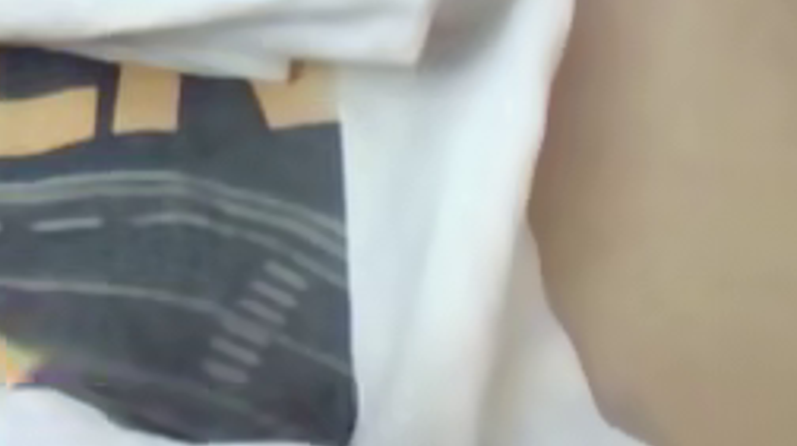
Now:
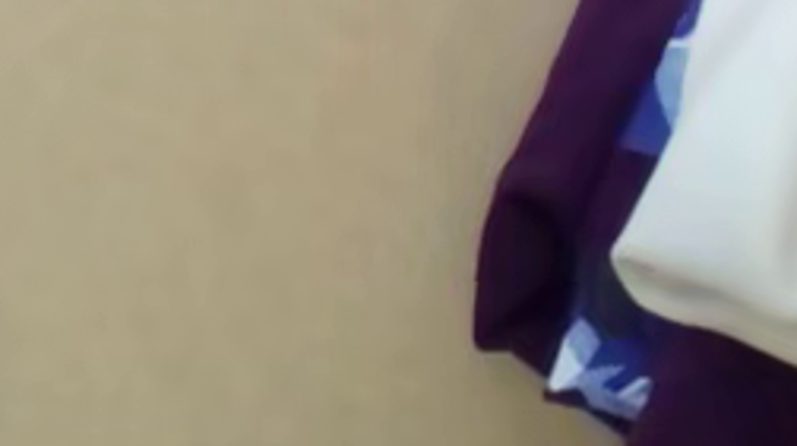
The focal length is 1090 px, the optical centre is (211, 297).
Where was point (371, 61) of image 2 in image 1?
out of view
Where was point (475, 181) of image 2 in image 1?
out of view
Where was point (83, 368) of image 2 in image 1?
out of view
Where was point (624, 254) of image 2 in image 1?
out of view
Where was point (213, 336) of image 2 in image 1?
out of view
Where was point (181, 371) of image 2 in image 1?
out of view
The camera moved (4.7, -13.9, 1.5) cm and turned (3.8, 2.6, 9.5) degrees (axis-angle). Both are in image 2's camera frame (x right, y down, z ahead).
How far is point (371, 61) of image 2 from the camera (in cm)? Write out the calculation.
In image 1: out of view, so can't triangulate
Depth ≈ 31.3 cm
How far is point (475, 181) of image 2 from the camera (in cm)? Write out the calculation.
In image 1: out of view, so can't triangulate
Depth ≈ 29.2 cm
